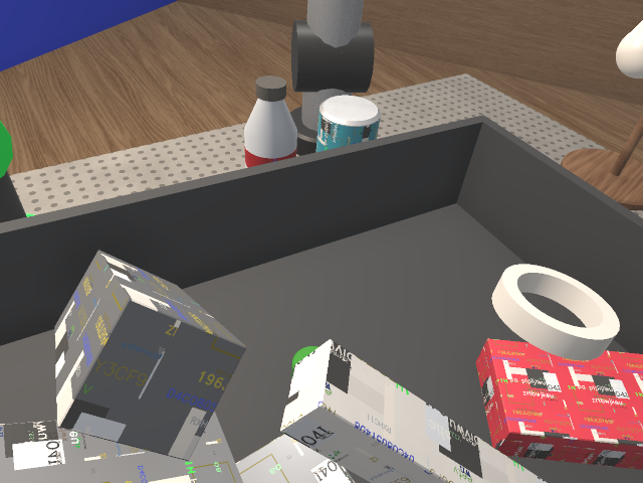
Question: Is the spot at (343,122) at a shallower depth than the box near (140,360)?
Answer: nope

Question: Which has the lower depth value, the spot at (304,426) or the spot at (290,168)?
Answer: spot at (304,426)

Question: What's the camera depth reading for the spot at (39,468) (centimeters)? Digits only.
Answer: 23.9

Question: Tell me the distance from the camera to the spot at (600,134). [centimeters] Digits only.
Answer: 250.3

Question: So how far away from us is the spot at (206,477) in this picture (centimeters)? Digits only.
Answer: 28.8

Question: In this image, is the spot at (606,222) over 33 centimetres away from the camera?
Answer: yep

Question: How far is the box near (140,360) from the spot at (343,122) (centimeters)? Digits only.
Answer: 38.0

